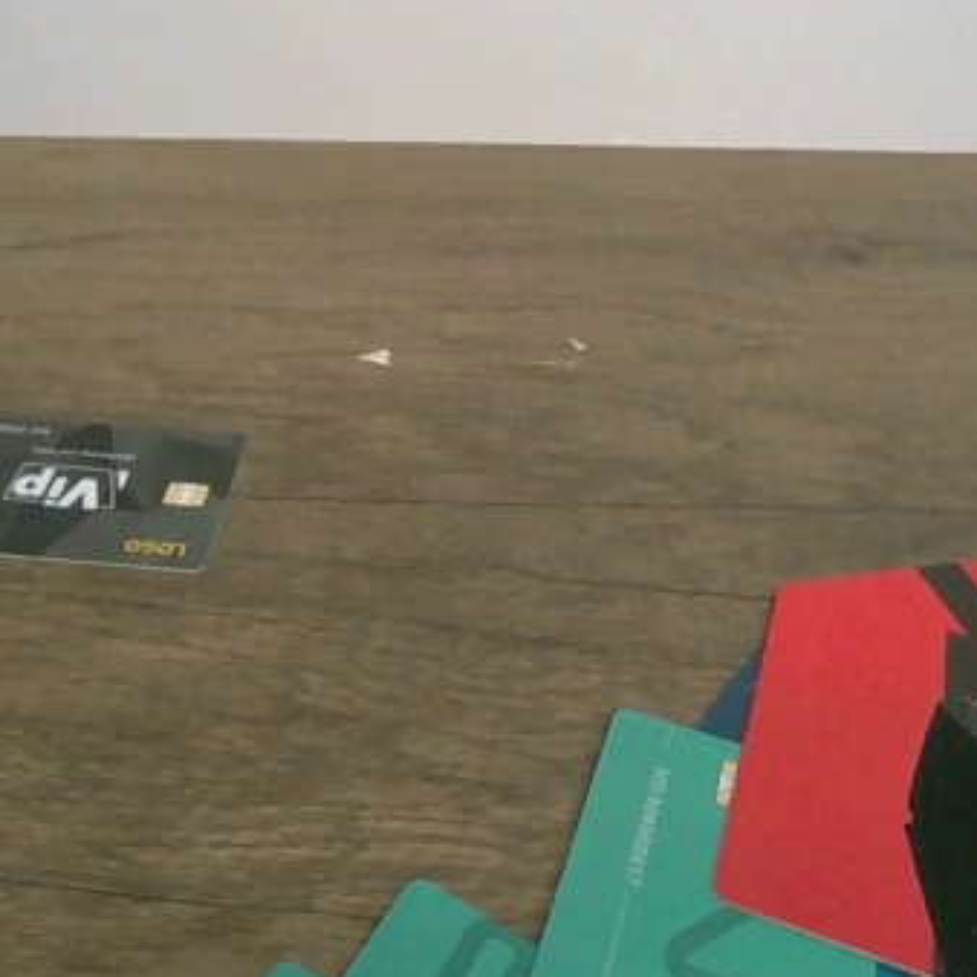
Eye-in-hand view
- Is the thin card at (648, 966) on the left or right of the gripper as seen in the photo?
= right
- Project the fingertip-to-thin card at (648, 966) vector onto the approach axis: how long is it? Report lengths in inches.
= 2.4
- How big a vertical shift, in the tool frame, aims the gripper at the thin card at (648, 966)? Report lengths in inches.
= down: 4.1
